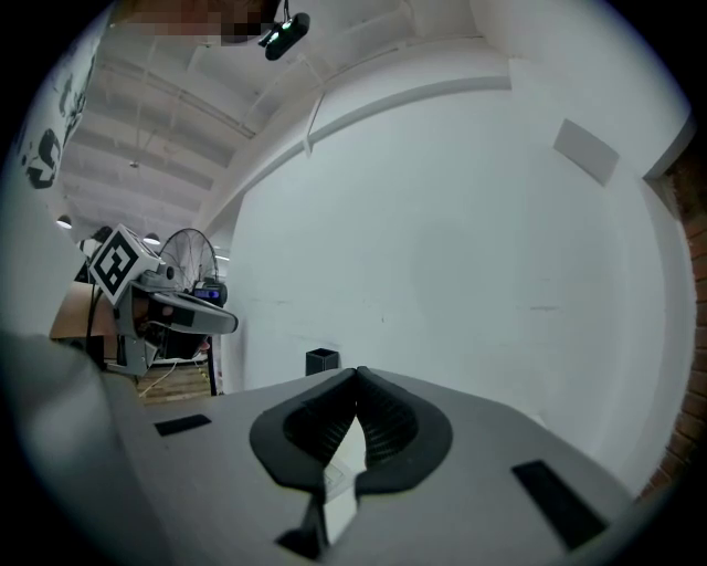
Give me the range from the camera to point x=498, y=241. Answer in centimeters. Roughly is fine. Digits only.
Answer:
41
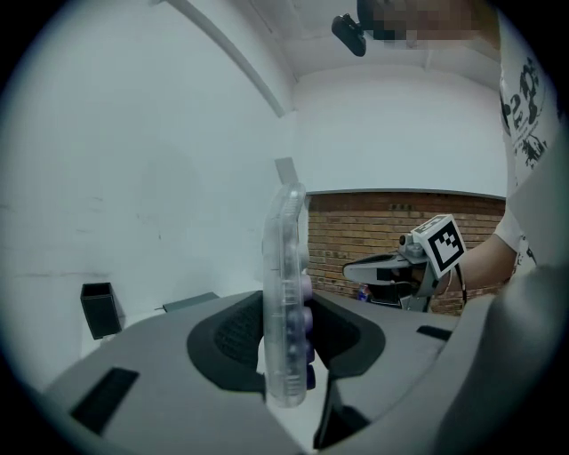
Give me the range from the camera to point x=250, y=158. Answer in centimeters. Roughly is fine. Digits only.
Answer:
79
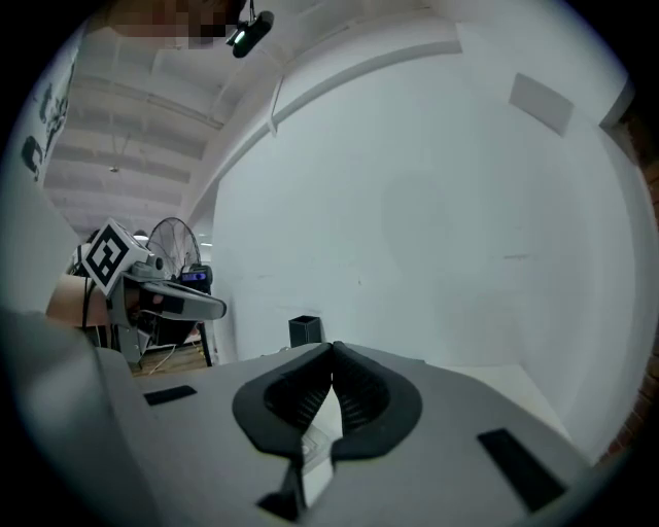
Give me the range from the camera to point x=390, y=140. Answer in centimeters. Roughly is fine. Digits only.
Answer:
49
